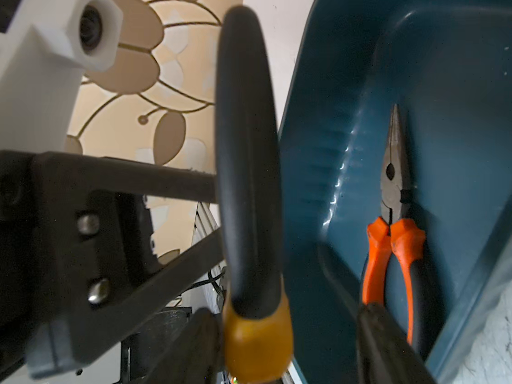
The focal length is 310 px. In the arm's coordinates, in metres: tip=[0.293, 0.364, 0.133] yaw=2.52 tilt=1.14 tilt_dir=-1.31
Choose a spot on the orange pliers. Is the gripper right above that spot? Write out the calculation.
Orange pliers: at (395, 235)
Going straight down, the gripper lands at: (504, 280)
Offset right in the picture: about -0.051 m
Offset up in the picture: about 0.019 m
Picture right, in the arm's axes = (cos(yaw), sin(yaw)) = (cos(2.52), sin(2.52)) = (-0.813, 0.582)
Picture up, in the arm's axes = (-sin(yaw), cos(yaw)) = (-0.582, -0.813)
Move = offset right * picture right + offset up * picture up = -0.051 * (-0.813, 0.582) + 0.019 * (-0.582, -0.813) = (0.030, -0.045) m
Target = tip + move = (0.293, 0.364) + (0.030, -0.045) = (0.323, 0.319) m
Length of the move = sqrt(0.030^2 + (-0.045)^2) = 0.054 m
Lined up (within 0.02 m)? 0.054 >= 0.02, so no
